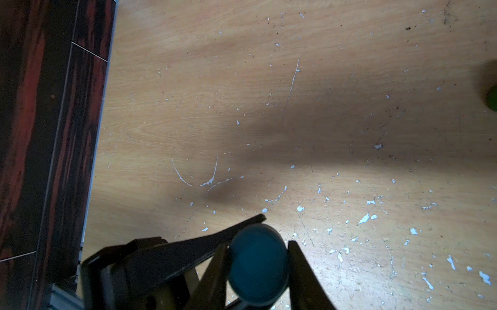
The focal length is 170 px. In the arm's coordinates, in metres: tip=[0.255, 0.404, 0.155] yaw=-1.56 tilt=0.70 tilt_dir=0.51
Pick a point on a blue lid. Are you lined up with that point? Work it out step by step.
Blue lid: pixel (257, 265)
Spot straight below the gripper: (252, 252)
Offset right in the image ~ 0.007 m
Offset up in the image ~ -0.001 m
Image right, in the arm's axes = (cos(yaw), sin(yaw)) = (cos(-1.56), sin(-1.56)) = (0.011, -1.000)
Image up, in the arm's axes = (-sin(yaw), cos(yaw)) = (1.000, 0.011)
Move = offset right * image right + offset up * image up = 0.007 * (0.011, -1.000) + (-0.001) * (1.000, 0.011) = (-0.001, -0.007) m
New position = tip + move = (0.255, 0.404) + (-0.001, -0.007) = (0.254, 0.397) m
Distance to move = sqrt((-0.001)**2 + (-0.007)**2) = 0.007 m
Lined up (within 0.02 m)? 0.007 < 0.02, so yes
